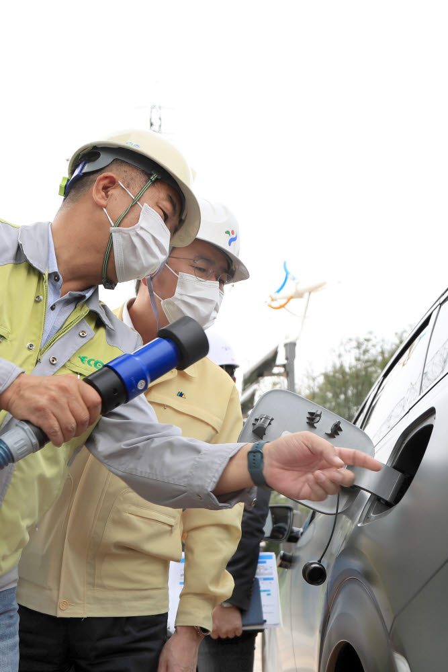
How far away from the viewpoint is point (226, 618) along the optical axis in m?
3.10

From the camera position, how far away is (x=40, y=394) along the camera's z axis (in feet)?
4.71

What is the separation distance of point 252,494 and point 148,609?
681mm

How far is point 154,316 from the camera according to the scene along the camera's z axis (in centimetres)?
295

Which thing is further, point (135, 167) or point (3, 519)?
point (135, 167)

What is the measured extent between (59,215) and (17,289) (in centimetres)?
39

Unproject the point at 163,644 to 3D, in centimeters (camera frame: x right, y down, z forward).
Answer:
(-21, 105, 230)

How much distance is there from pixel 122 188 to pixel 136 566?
3.94ft

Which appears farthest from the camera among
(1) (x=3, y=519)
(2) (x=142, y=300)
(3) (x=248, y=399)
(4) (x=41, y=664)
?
(3) (x=248, y=399)

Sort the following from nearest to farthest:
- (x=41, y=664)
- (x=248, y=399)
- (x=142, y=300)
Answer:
(x=41, y=664) < (x=142, y=300) < (x=248, y=399)

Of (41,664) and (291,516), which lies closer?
(41,664)

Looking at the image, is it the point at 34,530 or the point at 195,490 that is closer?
the point at 195,490

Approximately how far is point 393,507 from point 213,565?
3.65 feet

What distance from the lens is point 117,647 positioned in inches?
83.1

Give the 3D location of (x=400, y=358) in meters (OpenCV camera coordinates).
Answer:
(0.75, 0.10, 2.87)

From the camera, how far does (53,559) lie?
217 cm

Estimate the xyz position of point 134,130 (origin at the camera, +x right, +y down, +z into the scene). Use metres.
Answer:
(-0.29, -0.66, 2.17)

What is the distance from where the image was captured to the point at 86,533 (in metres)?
2.17

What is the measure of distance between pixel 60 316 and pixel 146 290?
1158mm

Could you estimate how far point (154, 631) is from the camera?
2.24 m

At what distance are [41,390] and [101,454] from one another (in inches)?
19.7

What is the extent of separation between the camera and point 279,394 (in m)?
2.00

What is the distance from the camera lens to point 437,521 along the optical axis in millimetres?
1229
